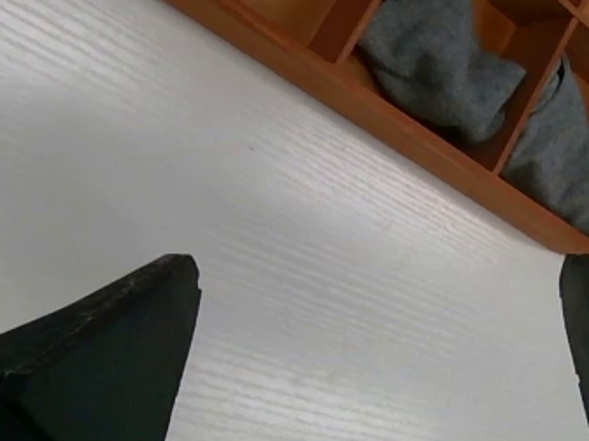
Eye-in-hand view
Does point [55, 184] fall at a range of less than 120 millimetres from the camera? Write 1 for yes and 0 for no.

0

Estimate the distance between the camera and point [574, 88]. No need to be exact. Write numbers in words.

Three hundred three millimetres

Point [516, 74] to point [120, 424], how far? No need to be exact. Write numbers in words.

Two hundred thirty-five millimetres

What's the distance to point [120, 424] from the camera position? No need to be exact. Write numbers in words.

One hundred seventeen millimetres

Distance from point [574, 88] to point [228, 175]? No need to be exact. Write numbers in words.

One hundred sixty-three millimetres

What's the depth of point [86, 212] in this frame? No need to be exact. Write numbers in words.

Two hundred eighty-nine millimetres

Find the distance between point [516, 74] and the camera. No need to be exact. Write numbers in words.

Two hundred ninety millimetres

Tell me the distance from the viewpoint to point [228, 175]. No need to be exact. Write numbers in words.

Three hundred two millimetres

